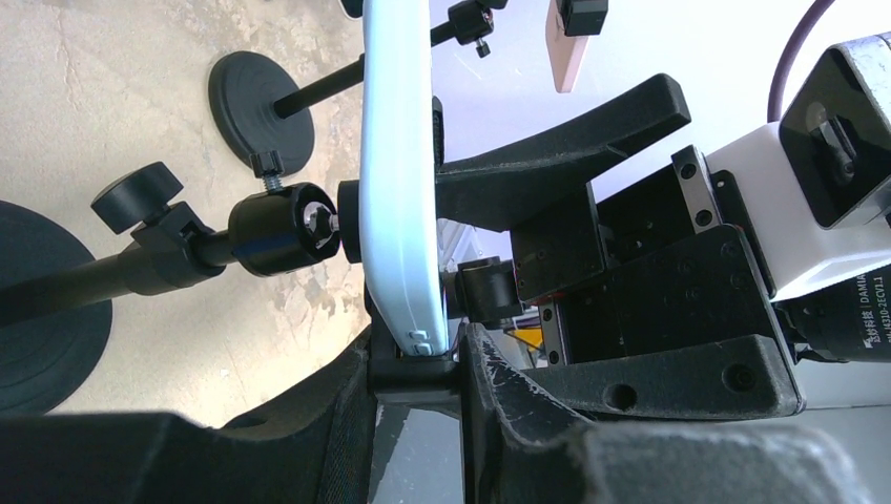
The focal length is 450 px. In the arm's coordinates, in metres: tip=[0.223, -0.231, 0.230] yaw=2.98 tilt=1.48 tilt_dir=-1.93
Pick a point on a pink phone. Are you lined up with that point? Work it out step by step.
Pink phone: pixel (567, 47)
Going straight down, the gripper lands at: (58, 397)
Error right in the picture ~ 0.099 m
Error up in the picture ~ 0.240 m
Picture right, in the arm's axes = (cos(yaw), sin(yaw)) = (cos(2.98), sin(2.98)) = (-0.987, 0.161)
Picture up, in the arm's axes = (-sin(yaw), cos(yaw)) = (-0.161, -0.987)
Move = error right * picture right + error up * picture up = 0.099 * (-0.987, 0.161) + 0.240 * (-0.161, -0.987) = (-0.136, -0.221) m
Goal = tip + move = (0.223, -0.231) + (-0.136, -0.221) = (0.087, -0.452) m
Distance to move = sqrt((-0.136)**2 + (-0.221)**2) = 0.259 m
Lined up (within 0.02 m)? 0.259 >= 0.02, so no
